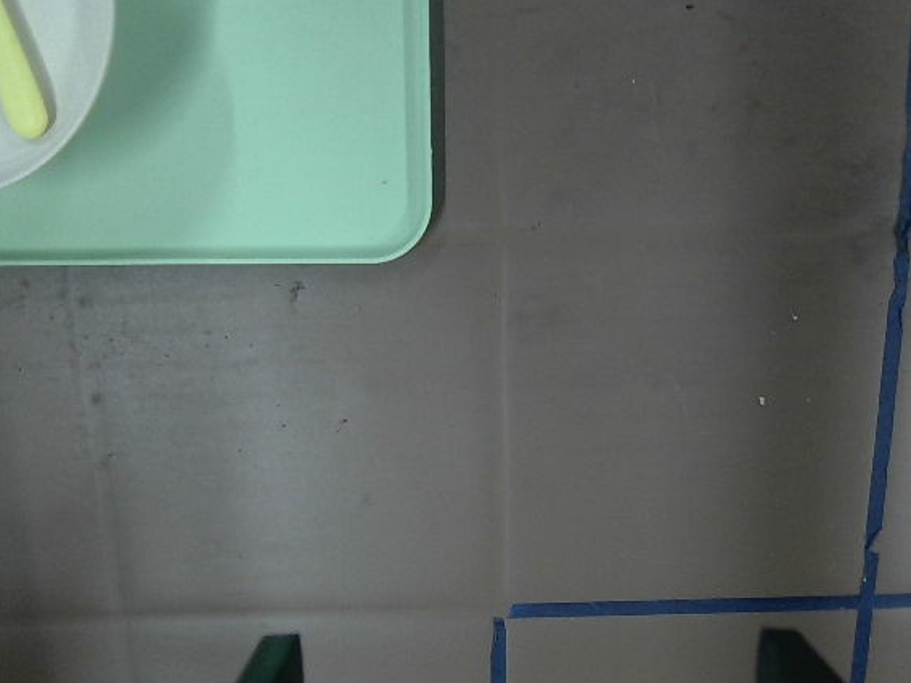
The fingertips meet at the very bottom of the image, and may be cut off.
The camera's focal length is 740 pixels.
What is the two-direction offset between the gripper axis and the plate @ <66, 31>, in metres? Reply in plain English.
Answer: Go 0.234 m left and 0.226 m up.
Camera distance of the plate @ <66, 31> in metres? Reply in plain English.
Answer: Roughly 0.403 m.
